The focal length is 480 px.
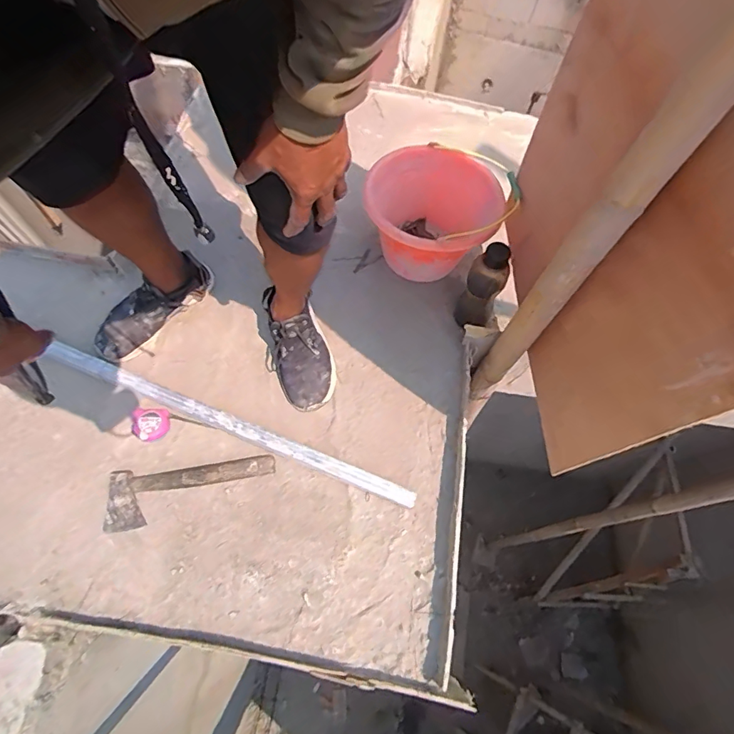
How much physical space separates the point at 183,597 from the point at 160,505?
174mm

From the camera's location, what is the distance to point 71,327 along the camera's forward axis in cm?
102.5

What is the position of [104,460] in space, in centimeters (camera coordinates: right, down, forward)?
(-51.6, 18.3, 94.3)

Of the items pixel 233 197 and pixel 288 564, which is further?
pixel 233 197

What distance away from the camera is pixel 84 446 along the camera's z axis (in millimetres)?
952

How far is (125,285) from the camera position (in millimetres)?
1119

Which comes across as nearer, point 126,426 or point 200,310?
point 126,426

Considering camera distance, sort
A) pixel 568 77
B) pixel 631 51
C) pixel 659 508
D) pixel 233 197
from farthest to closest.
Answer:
pixel 659 508
pixel 233 197
pixel 568 77
pixel 631 51

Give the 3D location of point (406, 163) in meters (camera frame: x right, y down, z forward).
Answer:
(0.087, -0.452, 1.065)

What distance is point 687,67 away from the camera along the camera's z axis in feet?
1.677

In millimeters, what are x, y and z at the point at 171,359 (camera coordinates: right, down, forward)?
(-427, -16, 1044)

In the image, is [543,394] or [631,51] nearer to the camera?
[631,51]

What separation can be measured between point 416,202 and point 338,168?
62.9 centimetres

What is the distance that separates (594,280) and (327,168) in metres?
0.444

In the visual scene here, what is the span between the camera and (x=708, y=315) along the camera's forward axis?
52.3 cm

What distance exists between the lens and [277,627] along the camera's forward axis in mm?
837

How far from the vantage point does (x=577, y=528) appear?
259.2cm

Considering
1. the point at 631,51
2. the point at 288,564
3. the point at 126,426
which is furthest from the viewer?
the point at 126,426

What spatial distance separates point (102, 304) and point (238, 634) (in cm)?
75.6

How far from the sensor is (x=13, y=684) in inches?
32.42

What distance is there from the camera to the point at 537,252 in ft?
3.295

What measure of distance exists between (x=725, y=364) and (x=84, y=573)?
1022mm

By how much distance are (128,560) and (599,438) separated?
0.856 metres
